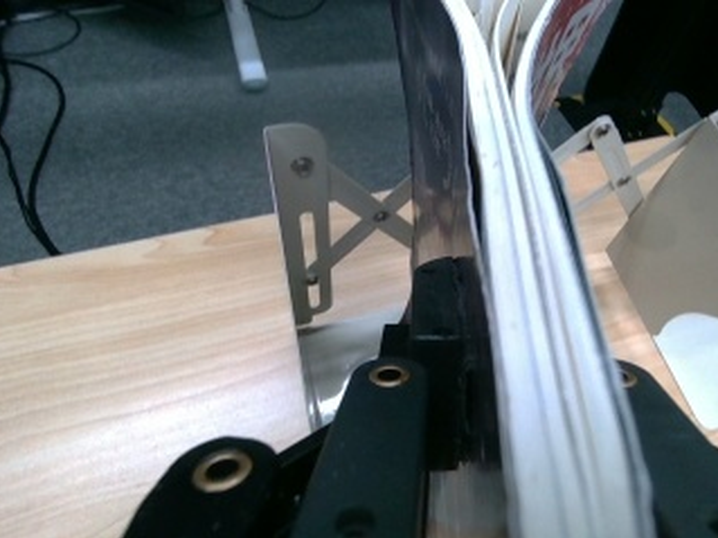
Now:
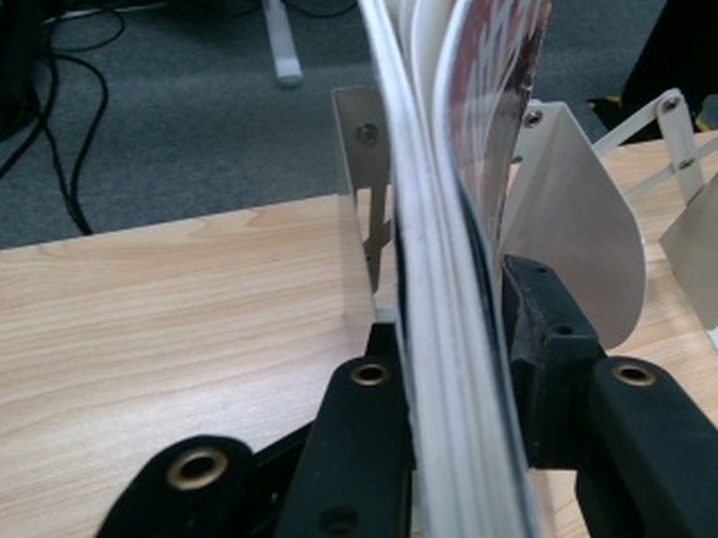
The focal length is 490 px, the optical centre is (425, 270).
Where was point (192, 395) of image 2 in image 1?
[149, 417]
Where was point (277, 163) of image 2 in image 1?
[244, 168]
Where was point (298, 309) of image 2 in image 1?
[254, 327]
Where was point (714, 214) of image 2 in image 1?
[652, 225]
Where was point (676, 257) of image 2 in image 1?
[622, 263]
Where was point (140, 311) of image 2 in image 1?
[95, 335]
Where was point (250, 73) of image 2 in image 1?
[214, 76]
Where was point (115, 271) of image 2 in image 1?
[68, 294]
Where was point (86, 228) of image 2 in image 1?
[46, 240]
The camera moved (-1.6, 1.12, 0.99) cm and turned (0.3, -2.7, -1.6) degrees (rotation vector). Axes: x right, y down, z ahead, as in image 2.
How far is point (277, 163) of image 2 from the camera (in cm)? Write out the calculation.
In image 1: (244, 168)
Lens distortion: small
Without the rotation = (244, 168) rotated by (-0.3, 2.7, 1.6) degrees = (273, 168)
Parallax in y = 168 - 163 = 5 px, too small to triangulate
Depth by eye ~ 124.4 cm
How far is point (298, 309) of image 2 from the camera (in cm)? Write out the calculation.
In image 1: (254, 327)
Lens distortion: small
Without the rotation = (254, 327) rotated by (-0.3, 2.7, 1.6) degrees = (278, 324)
Parallax in x = 278 - 298 = -20 px
Pixels from centre = 278 - 425 = -147 px
Depth = (focal length * move right - pixels from centre * move ahead) / parallax = (490 * (-1.6) - (-147) * 0.99) / (-20) = (-784 - (-145.53)) / (-20) = -638.47 / (-20) = 31.9 cm
